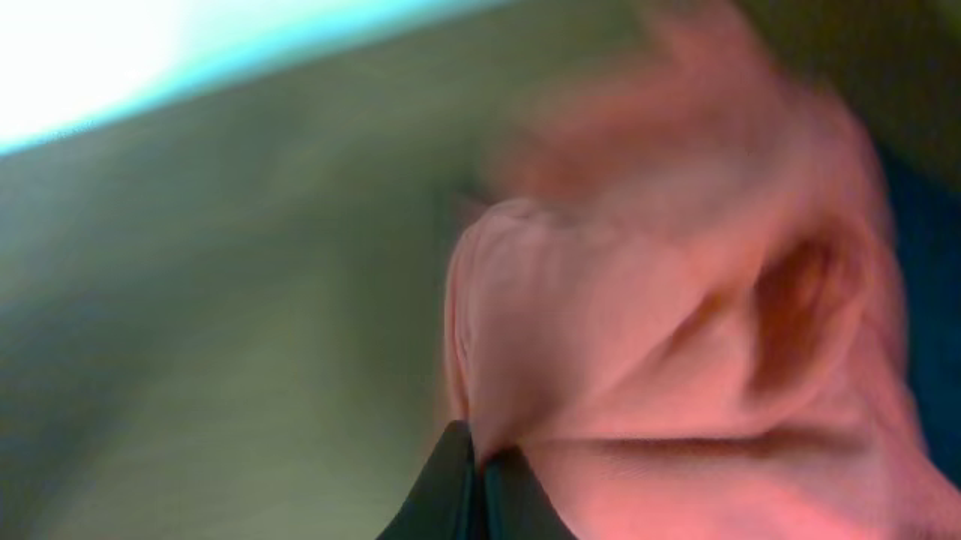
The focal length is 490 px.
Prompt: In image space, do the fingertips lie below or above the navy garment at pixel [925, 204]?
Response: Below.

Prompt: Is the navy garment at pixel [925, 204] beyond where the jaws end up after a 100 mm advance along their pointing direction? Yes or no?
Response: Yes.

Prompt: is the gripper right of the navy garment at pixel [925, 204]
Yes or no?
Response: No.

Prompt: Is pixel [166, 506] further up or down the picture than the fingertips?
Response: Down.

